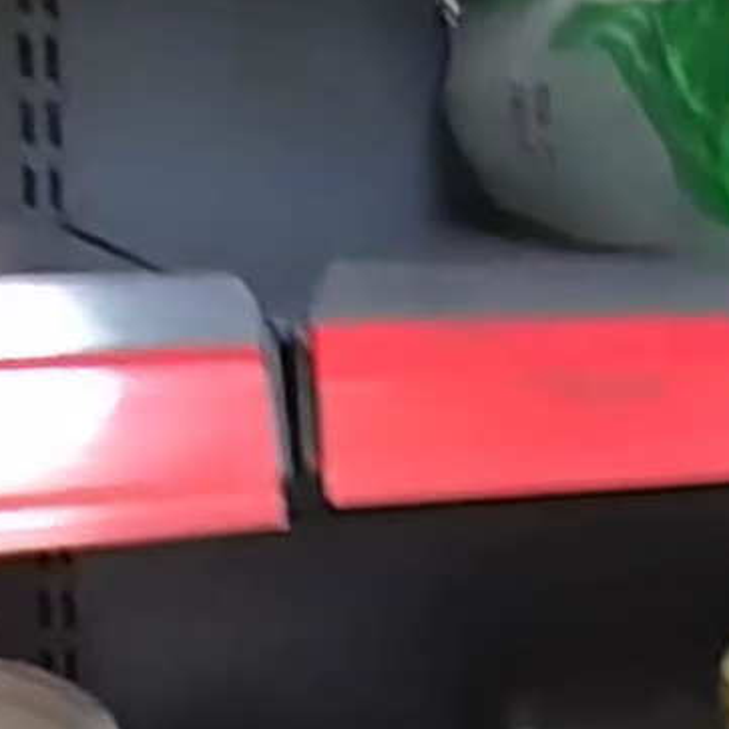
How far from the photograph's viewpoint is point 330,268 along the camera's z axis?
0.656 metres

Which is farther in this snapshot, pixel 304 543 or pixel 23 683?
pixel 304 543

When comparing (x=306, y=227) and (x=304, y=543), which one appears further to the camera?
(x=304, y=543)

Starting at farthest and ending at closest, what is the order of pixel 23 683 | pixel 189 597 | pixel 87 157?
pixel 189 597 > pixel 87 157 > pixel 23 683

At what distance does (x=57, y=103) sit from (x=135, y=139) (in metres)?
0.033

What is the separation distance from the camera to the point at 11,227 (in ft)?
2.038

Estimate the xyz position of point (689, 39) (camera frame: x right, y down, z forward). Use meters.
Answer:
(0.098, -0.097, 0.465)

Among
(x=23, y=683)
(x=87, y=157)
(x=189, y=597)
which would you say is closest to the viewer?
(x=23, y=683)

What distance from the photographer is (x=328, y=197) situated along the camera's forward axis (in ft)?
2.174

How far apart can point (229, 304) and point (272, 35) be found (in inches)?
12.86

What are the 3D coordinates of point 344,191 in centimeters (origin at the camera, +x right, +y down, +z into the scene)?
(-0.8, -7.2, 66.4)

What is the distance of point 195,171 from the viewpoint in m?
0.647

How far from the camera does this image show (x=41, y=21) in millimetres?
617

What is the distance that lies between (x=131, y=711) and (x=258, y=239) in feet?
0.809

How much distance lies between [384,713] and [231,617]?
0.089 meters

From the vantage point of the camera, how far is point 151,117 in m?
0.641

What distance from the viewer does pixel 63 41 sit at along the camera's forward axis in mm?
623

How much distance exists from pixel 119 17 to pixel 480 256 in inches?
6.76

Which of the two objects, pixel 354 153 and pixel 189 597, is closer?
pixel 354 153

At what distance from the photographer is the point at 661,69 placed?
18.74 inches

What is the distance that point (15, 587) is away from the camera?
2.137ft

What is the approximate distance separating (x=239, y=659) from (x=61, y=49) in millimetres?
302

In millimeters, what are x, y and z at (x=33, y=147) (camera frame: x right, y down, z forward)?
(-127, -83, 623)
